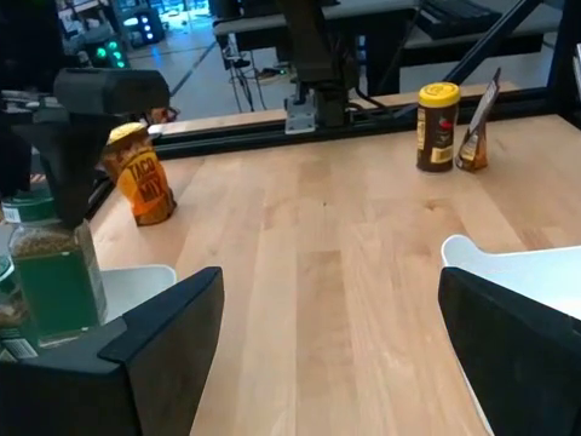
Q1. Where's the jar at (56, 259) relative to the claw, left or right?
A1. left

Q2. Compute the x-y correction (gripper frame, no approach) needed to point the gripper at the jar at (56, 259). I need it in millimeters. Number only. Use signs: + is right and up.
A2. (-165, -53)

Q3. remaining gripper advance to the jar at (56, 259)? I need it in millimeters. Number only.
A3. 131

